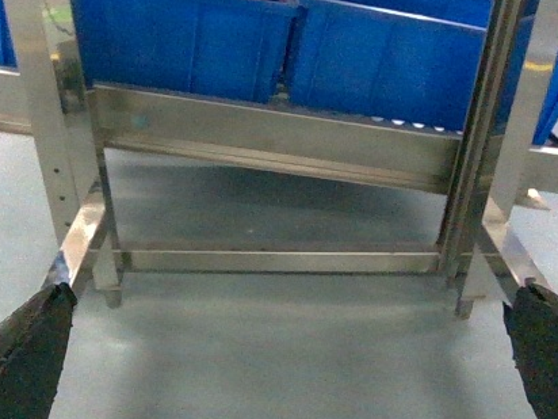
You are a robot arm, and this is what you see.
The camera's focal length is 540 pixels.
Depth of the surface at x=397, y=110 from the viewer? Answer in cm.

about 89.5 cm

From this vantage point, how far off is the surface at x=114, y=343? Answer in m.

about 0.829 m

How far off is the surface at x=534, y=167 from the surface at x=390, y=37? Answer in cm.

about 31.0 cm

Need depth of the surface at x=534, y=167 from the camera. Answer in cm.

about 88.3 cm

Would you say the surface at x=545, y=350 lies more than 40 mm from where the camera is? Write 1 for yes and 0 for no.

1

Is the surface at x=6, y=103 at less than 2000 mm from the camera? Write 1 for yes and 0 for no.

1

